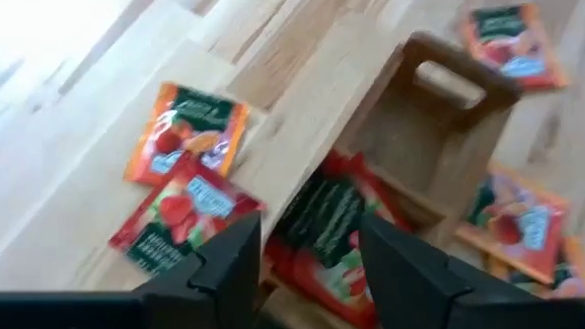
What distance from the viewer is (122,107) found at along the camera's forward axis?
236 mm

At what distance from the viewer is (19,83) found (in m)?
0.238

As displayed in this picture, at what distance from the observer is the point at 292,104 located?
9.56 inches

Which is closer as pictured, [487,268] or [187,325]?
[187,325]

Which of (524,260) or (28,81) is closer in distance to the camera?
(524,260)

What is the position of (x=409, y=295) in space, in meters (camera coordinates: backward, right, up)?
(-0.074, 0.026, -0.030)

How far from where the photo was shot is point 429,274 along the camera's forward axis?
6.6 centimetres

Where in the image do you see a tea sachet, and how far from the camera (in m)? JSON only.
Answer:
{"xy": [330, 225], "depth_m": 0.156}

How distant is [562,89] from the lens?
25.8cm

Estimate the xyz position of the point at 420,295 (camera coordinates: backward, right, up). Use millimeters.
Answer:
(-69, 27, -28)

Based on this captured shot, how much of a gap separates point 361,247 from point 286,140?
0.140 meters

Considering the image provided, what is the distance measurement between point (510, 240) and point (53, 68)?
342 millimetres

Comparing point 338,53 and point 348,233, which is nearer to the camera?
point 348,233

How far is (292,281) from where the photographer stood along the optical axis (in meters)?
0.150

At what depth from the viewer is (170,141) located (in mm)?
223

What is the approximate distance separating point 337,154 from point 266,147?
70 millimetres

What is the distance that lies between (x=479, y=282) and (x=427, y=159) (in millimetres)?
169

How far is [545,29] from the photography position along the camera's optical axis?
0.275m
